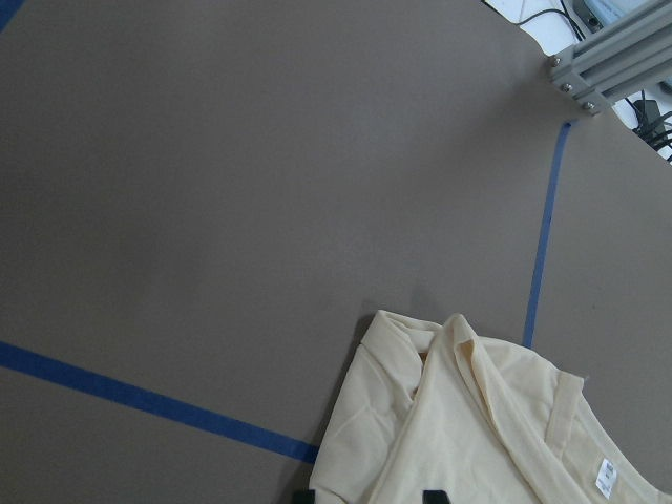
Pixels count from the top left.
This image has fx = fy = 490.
### Camera-to-pixel (382, 184) range?
[A] 6.3 inches
[B] 29.1 inches
[C] 13.5 inches
[D] 2.9 inches
[C]

### Estimate the true distance between pixel (382, 184) and pixel (593, 474).
[A] 20.9 inches
[B] 10.9 inches
[B]

### nearer the camera? pixel (357, 216) or pixel (159, 327)
[A] pixel (357, 216)
[B] pixel (159, 327)
[B]

### What's the 3D distance pixel (159, 327) to pixel (96, 344)?
[A] 3.2 inches
[B] 1.2 inches
[C] 5.3 inches
[D] 2.0 inches
[B]

